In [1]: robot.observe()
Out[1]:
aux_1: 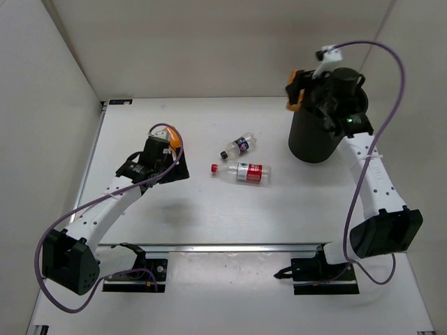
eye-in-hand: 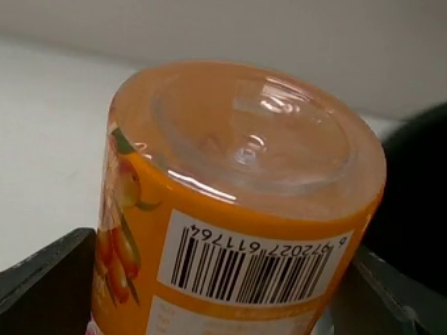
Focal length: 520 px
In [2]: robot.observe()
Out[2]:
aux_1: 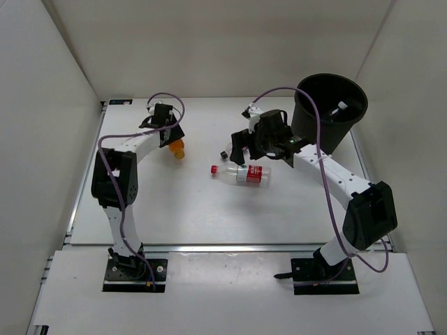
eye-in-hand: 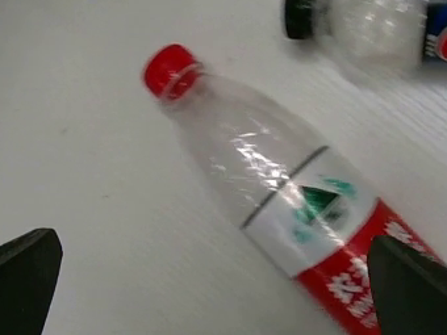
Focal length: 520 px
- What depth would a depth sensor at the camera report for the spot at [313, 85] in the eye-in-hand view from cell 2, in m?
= 0.306
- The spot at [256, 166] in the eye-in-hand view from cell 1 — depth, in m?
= 0.098
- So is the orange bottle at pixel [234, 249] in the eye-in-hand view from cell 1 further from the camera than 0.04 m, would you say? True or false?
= true
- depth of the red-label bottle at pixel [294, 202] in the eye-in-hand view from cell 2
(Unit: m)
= 0.253
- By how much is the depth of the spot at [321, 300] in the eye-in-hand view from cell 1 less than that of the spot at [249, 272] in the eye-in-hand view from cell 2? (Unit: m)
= 0.203
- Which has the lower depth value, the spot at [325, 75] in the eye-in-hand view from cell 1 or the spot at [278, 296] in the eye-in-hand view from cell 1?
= spot at [278, 296] in the eye-in-hand view from cell 1
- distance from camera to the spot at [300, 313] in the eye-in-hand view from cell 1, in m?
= 0.106
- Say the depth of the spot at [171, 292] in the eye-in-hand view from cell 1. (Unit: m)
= 0.099
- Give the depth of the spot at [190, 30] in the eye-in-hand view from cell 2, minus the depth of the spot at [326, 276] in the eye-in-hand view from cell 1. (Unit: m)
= 0.225
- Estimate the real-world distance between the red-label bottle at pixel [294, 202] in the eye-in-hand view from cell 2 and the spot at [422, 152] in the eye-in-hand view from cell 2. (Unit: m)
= 0.089
